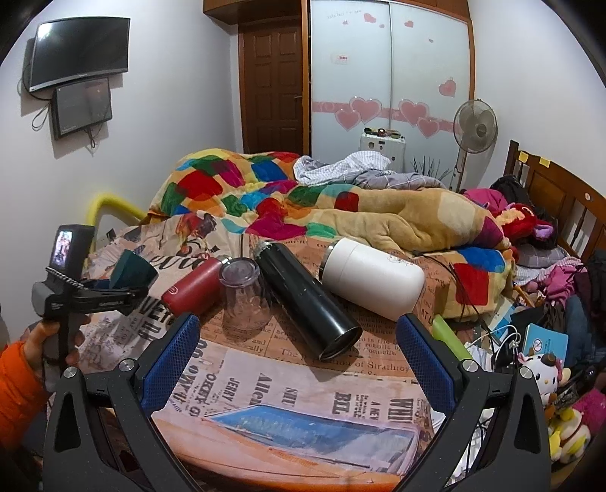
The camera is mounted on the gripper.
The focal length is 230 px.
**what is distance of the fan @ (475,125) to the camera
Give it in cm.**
108.9 centimeters.

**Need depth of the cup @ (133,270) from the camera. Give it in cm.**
27.8 centimeters.

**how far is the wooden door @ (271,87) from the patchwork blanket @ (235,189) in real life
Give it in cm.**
216.9 centimeters.

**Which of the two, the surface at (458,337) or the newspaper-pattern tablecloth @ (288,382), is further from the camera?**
The surface at (458,337).

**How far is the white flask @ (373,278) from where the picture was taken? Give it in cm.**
28.5 centimeters.

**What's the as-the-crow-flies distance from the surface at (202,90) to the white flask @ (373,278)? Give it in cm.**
245.1 centimeters.

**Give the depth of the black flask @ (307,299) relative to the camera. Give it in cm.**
27.8 centimeters.

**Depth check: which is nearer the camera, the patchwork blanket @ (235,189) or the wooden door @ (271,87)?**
The patchwork blanket.

